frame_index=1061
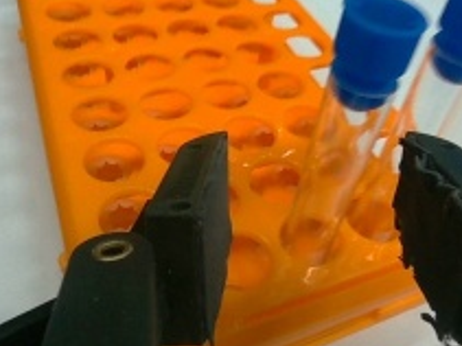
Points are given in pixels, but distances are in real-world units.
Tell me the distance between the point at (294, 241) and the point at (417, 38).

0.068 m

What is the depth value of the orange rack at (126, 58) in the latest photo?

0.187 m

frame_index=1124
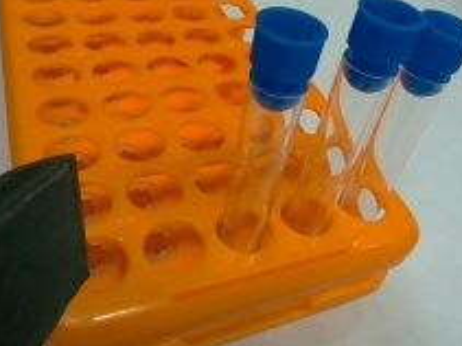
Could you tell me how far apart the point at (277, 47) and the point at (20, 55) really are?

0.139 m

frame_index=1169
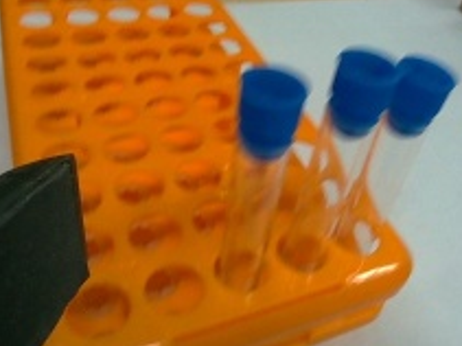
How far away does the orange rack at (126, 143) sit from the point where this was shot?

0.198 m

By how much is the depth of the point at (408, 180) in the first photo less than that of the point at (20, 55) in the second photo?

0.106 m

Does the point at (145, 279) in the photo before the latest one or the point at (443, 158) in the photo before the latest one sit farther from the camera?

the point at (443, 158) in the photo before the latest one

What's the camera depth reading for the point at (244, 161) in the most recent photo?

0.122 m

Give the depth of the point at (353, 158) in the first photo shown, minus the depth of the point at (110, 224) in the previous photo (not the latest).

-0.054 m

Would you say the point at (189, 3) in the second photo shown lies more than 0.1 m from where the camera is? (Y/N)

Y

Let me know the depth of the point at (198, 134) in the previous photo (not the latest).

0.182 m

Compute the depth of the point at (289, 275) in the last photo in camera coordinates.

0.158 m

